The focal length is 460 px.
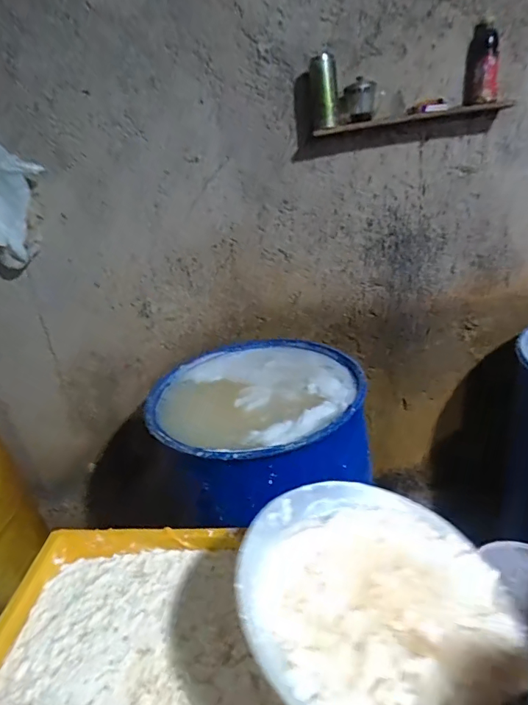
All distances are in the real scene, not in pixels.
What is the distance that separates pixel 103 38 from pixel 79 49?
2.67 inches

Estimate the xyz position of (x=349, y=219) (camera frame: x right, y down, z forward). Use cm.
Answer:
(24.6, -38.1, 130.9)

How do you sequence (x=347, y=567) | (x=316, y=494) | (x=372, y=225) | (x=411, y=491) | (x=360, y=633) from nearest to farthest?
(x=360, y=633) → (x=347, y=567) → (x=316, y=494) → (x=372, y=225) → (x=411, y=491)

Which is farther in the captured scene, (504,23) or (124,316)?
(124,316)

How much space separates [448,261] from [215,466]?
0.940 metres

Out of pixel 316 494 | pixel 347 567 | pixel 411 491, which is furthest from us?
pixel 411 491

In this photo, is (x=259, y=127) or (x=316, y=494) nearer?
(x=316, y=494)

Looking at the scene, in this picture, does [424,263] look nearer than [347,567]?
No

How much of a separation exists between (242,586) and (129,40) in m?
1.179

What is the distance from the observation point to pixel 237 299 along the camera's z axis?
4.671 ft

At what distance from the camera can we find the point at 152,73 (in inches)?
43.46

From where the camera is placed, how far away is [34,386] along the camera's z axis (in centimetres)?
154.9

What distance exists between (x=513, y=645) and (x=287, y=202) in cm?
109.7

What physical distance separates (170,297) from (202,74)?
603 mm

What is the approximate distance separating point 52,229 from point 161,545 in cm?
93.9

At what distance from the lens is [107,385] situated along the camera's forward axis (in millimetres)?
1569

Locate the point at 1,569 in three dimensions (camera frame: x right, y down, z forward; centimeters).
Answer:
(-78.0, 64.4, 135.8)

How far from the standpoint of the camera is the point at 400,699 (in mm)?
432

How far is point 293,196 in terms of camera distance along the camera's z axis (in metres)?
1.269

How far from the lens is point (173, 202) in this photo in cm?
126.6

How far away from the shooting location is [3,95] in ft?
3.672

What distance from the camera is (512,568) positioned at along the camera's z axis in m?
1.275

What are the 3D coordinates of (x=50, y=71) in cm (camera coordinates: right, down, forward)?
(-51.7, -68.1, 110.4)
